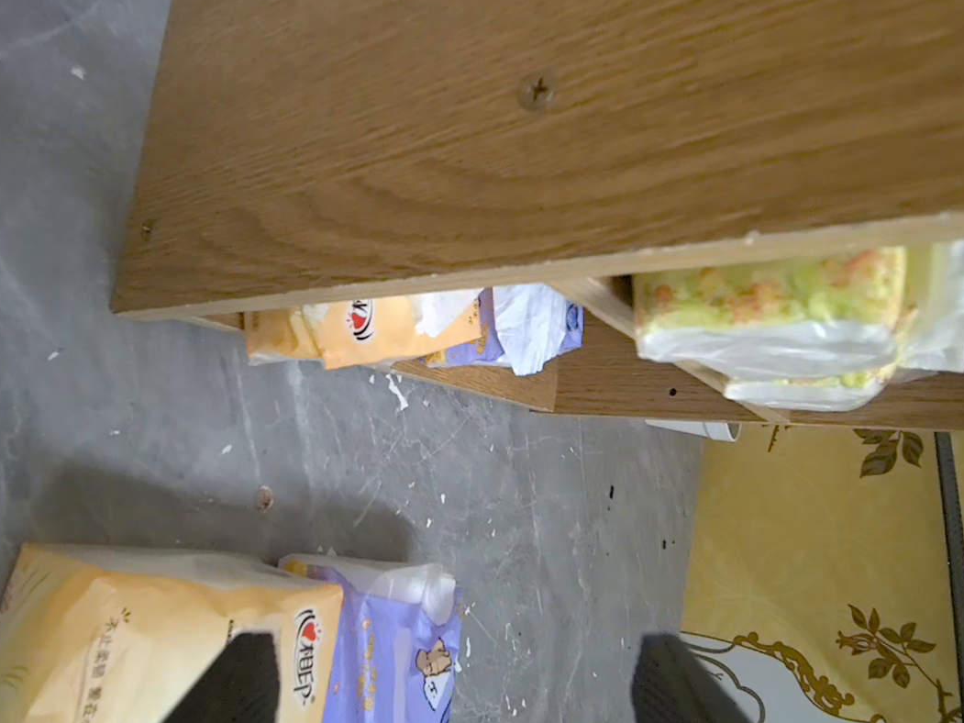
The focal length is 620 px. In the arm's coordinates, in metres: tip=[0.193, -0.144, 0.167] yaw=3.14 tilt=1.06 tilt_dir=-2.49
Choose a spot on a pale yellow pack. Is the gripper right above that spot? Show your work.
Pale yellow pack: pixel (114, 625)
Going straight down, the gripper lands at: (13, 529)
Error right in the image ≈ 0.008 m
Error up in the image ≈ -0.019 m
Image right, in the arm's axes = (cos(yaw), sin(yaw)) = (cos(3.14), sin(3.14)) = (-1.000, 0.002)
Image up, in the arm's axes = (-sin(yaw), cos(yaw)) = (-0.002, -1.000)
Move = error right · image right + error up · image up = 0.008 · (-1.000, 0.002) + (-0.019) · (-0.002, -1.000) = (-0.008, 0.019) m
Target = tip + move = (0.193, -0.144) + (-0.008, 0.019) = (0.185, -0.125) m
Length of the move = √((-0.008)² + 0.019²) = 0.021 m
Lined up (within 0.02 m)? 0.021 ≥ 0.02, so no
